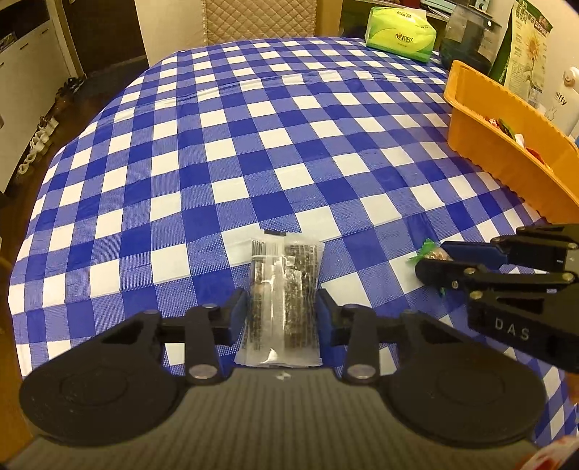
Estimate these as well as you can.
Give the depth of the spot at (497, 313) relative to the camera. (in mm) Approx. 91 mm.
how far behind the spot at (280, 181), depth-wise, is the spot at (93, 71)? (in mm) Approx. 1781 mm.
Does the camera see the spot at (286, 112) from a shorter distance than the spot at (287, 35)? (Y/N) Y.
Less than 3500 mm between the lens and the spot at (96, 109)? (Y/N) Y.
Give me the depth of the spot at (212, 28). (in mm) Approx. 755 mm.
